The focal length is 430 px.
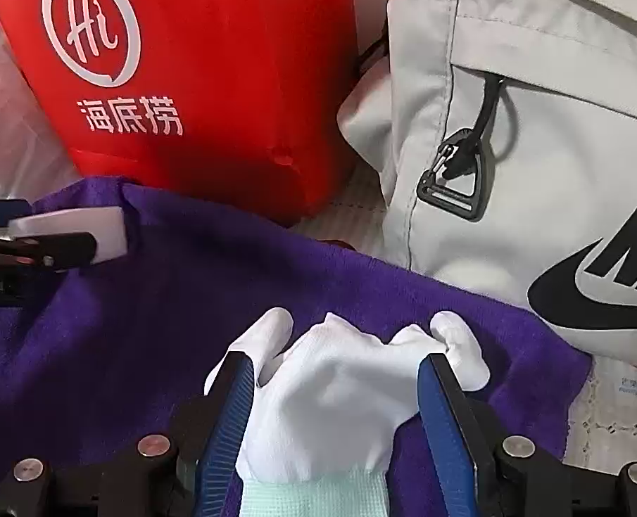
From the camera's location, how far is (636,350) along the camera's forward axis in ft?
0.554

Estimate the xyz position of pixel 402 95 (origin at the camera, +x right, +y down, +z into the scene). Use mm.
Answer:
(41, -80, 199)

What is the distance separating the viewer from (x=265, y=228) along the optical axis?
0.241m

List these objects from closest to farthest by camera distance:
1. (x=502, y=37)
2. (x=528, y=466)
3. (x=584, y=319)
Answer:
(x=528, y=466)
(x=502, y=37)
(x=584, y=319)

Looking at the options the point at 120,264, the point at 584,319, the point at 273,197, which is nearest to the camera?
the point at 584,319

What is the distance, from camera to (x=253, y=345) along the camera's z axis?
0.601ft

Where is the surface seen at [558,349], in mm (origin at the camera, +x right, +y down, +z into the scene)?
(111, 43, 176)

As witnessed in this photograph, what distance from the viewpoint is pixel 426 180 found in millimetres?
191

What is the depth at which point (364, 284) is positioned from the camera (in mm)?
216

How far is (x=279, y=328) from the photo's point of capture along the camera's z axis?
0.630 ft

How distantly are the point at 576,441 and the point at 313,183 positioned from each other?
205mm

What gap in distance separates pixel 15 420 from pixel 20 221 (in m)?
0.124

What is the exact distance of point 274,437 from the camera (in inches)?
5.94

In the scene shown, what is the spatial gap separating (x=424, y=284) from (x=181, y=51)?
0.168 m

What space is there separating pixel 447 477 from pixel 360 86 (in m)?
0.212

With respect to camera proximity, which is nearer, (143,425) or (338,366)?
(338,366)

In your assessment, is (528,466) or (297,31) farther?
(297,31)

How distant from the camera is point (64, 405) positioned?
0.215 metres

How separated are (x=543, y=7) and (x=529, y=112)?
0.151ft

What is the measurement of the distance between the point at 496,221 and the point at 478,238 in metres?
0.012

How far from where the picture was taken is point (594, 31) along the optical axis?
13.0 centimetres

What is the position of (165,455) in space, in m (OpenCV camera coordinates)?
(-0.029, 0.037, 0.073)

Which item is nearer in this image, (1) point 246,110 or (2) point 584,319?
(2) point 584,319
